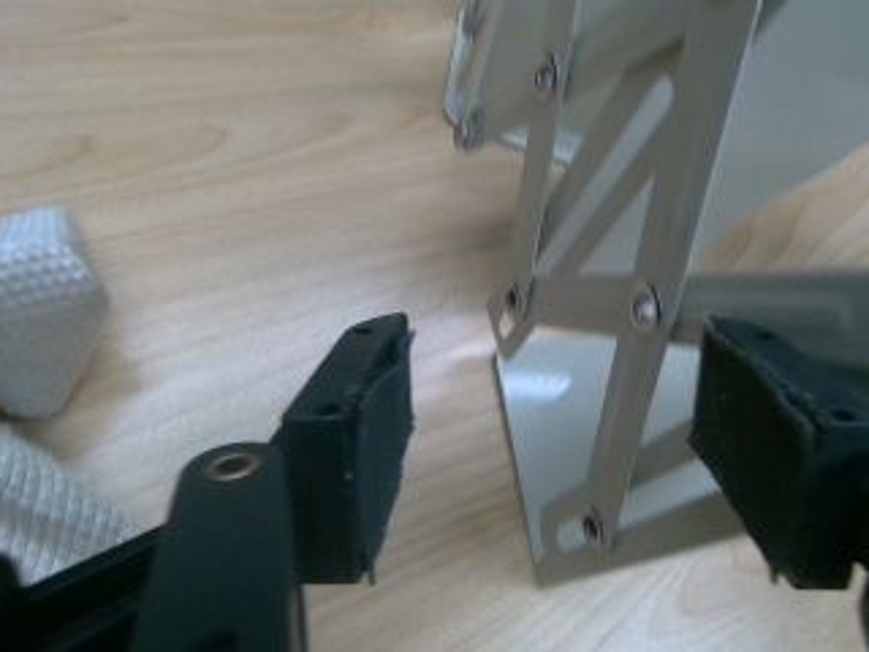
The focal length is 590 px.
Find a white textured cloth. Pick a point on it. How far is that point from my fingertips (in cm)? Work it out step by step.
Where the fingertips would meet: pixel (547, 366), depth ≈ 11.4 cm
White textured cloth: pixel (14, 302), depth ≈ 12.8 cm
Forward = object depth - fingertip depth = 12.8 - 11.4 = 1.4 cm
Right of the fingertips ≈ -11.5 cm
Down from the fingertips ≈ -1.3 cm
Straight-line distance = √(forward² + right² + down²) = √(1.4² + (-11.5)² + (-1.3)²) = 11.7 cm
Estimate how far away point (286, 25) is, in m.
0.258
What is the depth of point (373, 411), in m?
0.081
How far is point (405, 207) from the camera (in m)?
0.233
